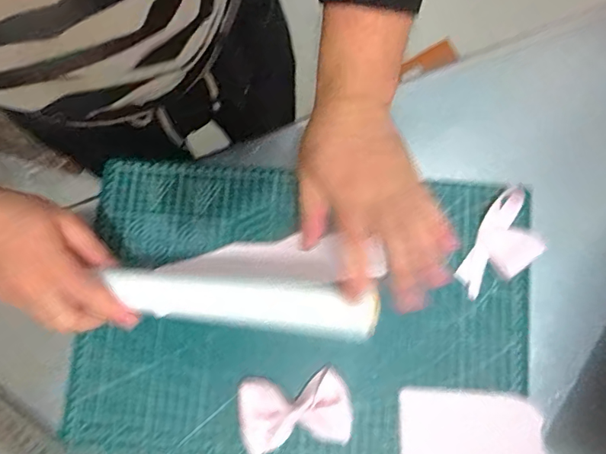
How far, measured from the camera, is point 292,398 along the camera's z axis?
453 millimetres

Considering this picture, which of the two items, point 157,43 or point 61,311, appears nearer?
point 157,43

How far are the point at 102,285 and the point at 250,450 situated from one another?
0.670 ft

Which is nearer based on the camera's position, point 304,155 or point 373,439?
point 304,155

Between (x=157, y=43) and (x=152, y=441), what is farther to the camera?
(x=152, y=441)

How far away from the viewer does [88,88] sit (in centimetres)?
32.9

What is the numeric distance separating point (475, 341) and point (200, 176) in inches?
12.82

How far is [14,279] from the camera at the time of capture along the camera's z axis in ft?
1.21

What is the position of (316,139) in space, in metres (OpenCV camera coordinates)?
(0.011, -0.065, 0.344)

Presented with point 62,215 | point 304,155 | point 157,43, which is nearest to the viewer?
point 157,43

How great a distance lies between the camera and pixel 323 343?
18.46 inches

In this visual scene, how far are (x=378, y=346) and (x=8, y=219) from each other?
340mm

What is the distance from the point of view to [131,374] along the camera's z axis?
0.47m

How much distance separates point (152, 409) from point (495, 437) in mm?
335

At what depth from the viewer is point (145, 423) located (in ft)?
1.51

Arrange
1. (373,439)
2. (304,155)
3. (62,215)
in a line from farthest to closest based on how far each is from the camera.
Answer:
(373,439)
(62,215)
(304,155)

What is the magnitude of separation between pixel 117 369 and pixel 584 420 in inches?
19.23

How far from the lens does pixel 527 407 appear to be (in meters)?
0.44

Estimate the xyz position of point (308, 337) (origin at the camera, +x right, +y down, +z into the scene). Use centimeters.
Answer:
(0.6, 11.0, 47.1)

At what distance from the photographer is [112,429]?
1.512ft

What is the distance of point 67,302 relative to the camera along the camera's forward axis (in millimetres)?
372

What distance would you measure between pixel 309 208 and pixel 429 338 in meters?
0.20

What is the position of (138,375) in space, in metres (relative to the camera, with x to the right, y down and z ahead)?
(-0.161, 0.146, 0.468)
